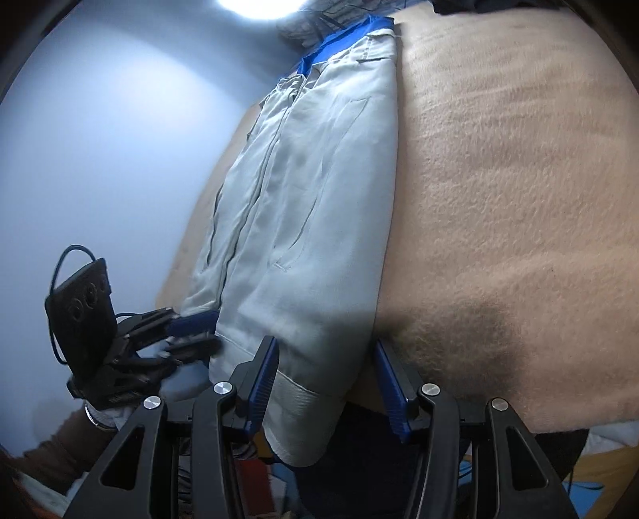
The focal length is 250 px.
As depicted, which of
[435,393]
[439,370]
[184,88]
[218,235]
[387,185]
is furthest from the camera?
[184,88]

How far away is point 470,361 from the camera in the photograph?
4.44 inches

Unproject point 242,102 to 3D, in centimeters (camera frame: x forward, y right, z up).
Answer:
(69.1, -28.1, 62.3)

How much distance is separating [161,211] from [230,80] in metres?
0.57

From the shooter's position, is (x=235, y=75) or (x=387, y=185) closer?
(x=387, y=185)

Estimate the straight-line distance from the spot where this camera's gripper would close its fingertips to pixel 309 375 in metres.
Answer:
0.04

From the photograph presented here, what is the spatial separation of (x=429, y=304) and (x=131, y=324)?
0.33m

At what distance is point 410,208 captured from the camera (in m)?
0.17

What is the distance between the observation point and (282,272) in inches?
8.37

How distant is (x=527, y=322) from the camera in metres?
0.09

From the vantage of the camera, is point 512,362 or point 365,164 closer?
point 512,362

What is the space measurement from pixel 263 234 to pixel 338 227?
116 mm

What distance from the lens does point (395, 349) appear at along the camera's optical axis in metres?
0.15

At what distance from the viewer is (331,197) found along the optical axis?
194 mm

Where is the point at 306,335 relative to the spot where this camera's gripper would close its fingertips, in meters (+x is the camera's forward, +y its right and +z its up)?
(0.030, -0.011, -0.003)

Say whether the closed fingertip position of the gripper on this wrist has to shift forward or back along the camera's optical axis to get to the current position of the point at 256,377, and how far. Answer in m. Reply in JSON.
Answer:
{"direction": "back", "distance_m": 0.037}

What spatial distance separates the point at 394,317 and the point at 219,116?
82.9cm

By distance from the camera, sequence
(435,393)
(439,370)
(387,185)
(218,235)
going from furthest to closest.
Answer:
1. (218,235)
2. (387,185)
3. (439,370)
4. (435,393)

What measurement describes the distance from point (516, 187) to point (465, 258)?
0.06 meters

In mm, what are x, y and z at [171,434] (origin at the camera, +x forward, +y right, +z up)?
(62, -53, -57)

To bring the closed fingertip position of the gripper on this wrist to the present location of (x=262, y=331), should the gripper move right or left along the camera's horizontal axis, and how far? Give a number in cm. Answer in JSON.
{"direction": "left", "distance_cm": 4.9}

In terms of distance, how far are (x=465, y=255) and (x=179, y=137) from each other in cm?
77.3

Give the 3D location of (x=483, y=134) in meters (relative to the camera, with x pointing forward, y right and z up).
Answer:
(0.135, 0.125, 0.108)

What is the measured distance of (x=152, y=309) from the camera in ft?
1.72

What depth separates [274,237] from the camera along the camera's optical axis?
0.824ft

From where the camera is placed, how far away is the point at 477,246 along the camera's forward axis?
0.420ft

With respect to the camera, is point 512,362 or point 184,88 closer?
point 512,362
